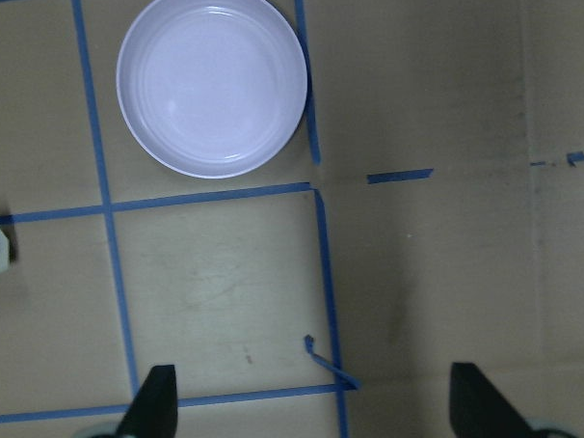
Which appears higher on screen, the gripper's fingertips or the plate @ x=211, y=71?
the plate @ x=211, y=71

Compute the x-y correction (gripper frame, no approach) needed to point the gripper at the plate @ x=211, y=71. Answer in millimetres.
left: 88, then up: 170

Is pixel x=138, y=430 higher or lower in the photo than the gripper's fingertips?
lower

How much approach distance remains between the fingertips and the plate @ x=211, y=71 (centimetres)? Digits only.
34.0

